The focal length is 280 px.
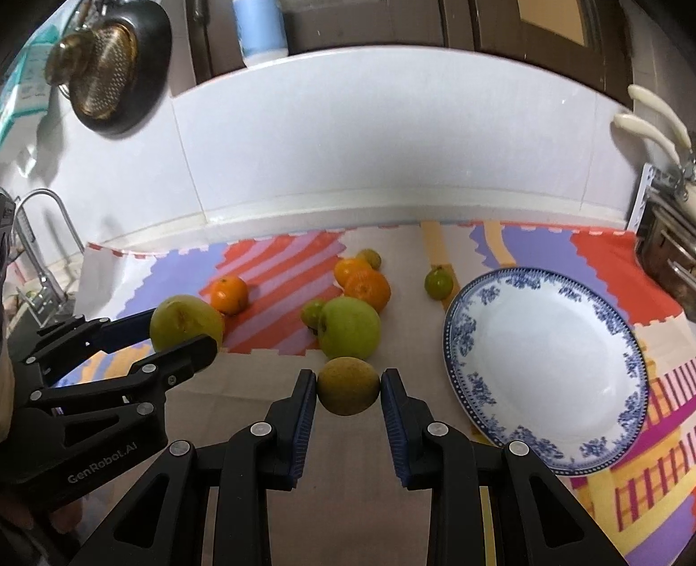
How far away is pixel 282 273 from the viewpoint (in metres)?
0.318

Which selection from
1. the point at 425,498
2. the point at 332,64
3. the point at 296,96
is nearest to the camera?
the point at 425,498

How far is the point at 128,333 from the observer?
0.129 metres

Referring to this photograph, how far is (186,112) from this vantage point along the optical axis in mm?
269

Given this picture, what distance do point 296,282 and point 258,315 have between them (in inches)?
2.29

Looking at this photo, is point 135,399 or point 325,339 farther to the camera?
point 325,339

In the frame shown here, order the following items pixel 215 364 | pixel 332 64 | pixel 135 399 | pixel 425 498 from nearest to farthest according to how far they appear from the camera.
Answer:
pixel 135 399
pixel 425 498
pixel 215 364
pixel 332 64

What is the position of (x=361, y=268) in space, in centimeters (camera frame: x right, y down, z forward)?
(1.3, -1.4, 26.7)

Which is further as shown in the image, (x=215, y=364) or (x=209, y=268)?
(x=209, y=268)

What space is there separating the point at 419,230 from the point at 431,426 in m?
0.298

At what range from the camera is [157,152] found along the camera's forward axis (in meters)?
0.302

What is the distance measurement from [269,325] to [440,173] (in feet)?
0.887

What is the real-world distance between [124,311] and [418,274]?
39.9 centimetres

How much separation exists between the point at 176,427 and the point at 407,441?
200 millimetres

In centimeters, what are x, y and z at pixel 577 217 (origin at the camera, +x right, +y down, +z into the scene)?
(35.1, -10.9, 30.8)

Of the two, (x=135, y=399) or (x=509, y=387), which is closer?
(x=135, y=399)

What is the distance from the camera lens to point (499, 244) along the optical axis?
31.8 cm

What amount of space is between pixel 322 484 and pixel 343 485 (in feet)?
0.045

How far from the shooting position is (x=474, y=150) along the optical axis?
0.293 metres

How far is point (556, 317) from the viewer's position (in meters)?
0.213

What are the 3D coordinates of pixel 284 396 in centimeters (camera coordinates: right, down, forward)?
(-4.8, 8.5, 19.2)

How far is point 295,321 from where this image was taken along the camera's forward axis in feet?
0.833

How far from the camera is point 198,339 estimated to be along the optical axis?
0.125m
